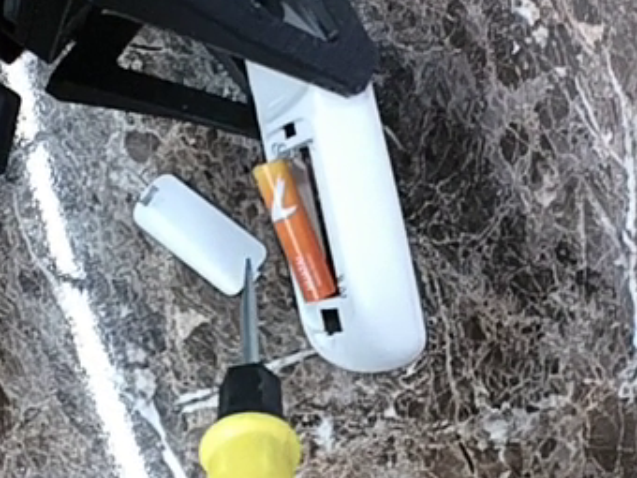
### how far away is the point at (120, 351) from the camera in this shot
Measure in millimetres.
282

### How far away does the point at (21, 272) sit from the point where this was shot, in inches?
11.2

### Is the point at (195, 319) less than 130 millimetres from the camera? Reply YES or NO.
NO

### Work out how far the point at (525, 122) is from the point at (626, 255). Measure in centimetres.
8.1

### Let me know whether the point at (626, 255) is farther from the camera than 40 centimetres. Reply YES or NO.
NO

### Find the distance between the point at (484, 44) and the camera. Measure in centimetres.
29.6

